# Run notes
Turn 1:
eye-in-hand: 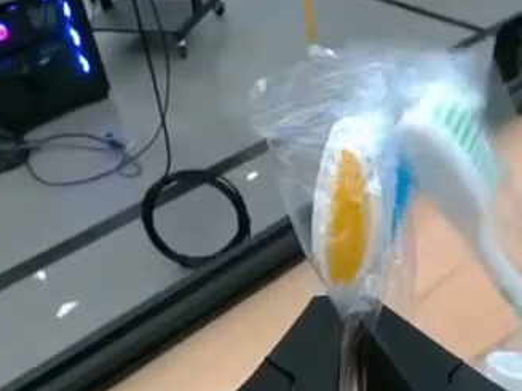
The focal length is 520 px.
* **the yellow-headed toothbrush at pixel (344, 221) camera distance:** 0.10 meters
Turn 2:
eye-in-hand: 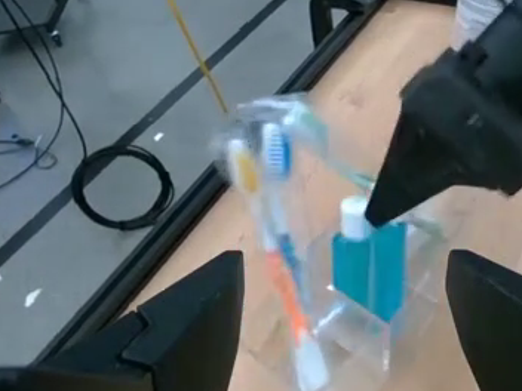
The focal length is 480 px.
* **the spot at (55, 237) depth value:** 1.63 meters
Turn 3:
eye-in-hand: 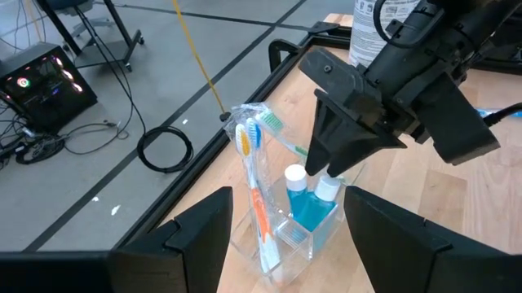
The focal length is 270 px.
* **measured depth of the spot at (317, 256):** 0.31 meters
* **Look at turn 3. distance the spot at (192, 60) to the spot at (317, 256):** 2.41 meters
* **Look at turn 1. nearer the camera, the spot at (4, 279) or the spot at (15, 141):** the spot at (4, 279)
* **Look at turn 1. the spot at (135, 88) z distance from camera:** 2.36 meters
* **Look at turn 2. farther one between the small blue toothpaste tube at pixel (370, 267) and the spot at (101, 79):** the spot at (101, 79)
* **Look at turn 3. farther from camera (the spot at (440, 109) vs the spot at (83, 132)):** the spot at (83, 132)
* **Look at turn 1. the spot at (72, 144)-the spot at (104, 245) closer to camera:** the spot at (104, 245)
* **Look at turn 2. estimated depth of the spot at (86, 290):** 1.46 meters
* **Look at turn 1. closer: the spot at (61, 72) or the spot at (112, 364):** the spot at (112, 364)
